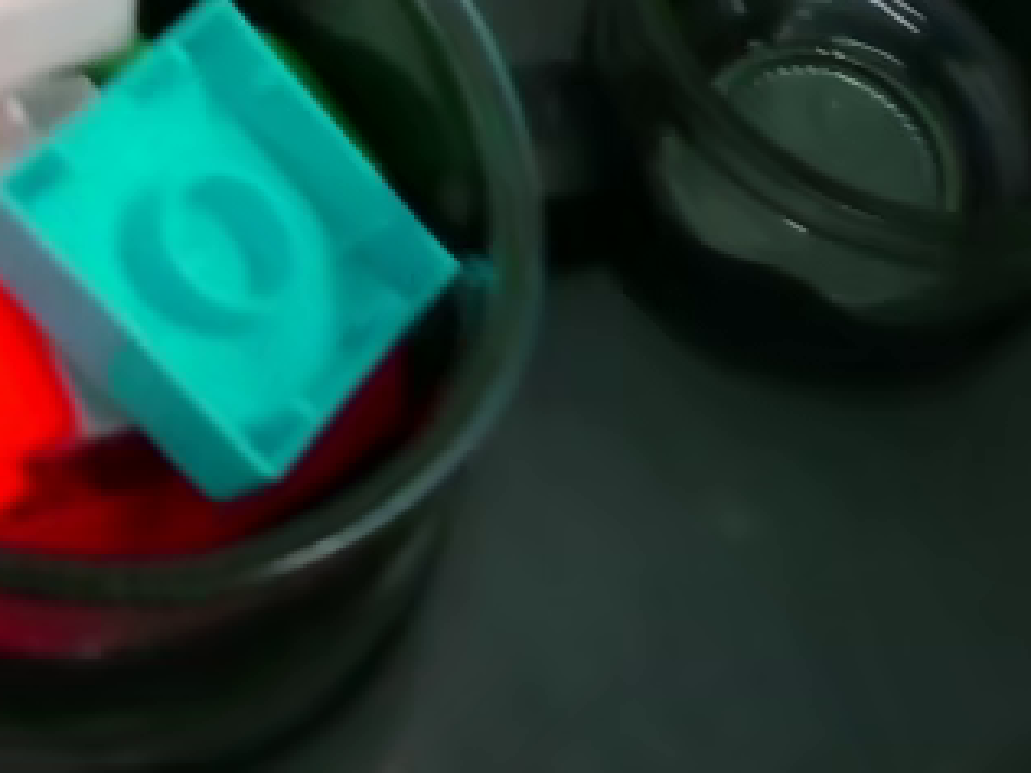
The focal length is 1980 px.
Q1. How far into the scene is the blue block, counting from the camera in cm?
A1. Around 17.4 centimeters.

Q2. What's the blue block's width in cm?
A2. I'd put it at 3.2 centimeters.

